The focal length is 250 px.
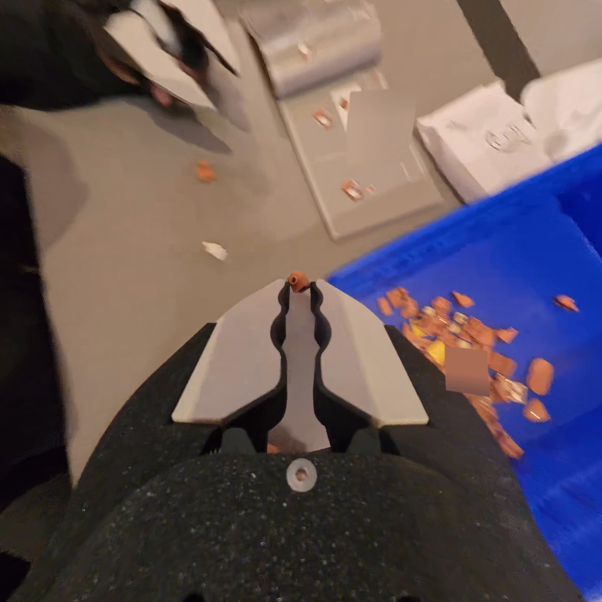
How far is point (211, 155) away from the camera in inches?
11.72

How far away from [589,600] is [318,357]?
0.212 m

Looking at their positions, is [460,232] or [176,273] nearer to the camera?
[460,232]

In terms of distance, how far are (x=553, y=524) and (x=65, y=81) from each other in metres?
0.595

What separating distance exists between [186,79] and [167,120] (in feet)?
0.411

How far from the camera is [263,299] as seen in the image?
108mm

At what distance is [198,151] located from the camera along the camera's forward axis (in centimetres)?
29.9

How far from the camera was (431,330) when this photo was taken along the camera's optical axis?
246 millimetres

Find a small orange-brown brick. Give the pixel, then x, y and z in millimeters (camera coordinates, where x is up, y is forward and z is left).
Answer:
[297,280], at (11, 136, 2)

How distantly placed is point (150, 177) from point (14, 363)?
0.771 ft

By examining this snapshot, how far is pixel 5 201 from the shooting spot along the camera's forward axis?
0.275 m

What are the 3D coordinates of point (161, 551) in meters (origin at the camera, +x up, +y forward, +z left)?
(-0.040, 0.040, 0.022)

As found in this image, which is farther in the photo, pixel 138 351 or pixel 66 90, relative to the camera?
pixel 66 90

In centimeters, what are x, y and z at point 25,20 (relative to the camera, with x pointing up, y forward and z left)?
(27.8, 25.0, 27.2)

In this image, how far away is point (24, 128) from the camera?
315 mm

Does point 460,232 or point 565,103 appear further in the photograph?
point 565,103

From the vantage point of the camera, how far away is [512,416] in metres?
0.236

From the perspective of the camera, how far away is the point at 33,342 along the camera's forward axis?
0.869 feet
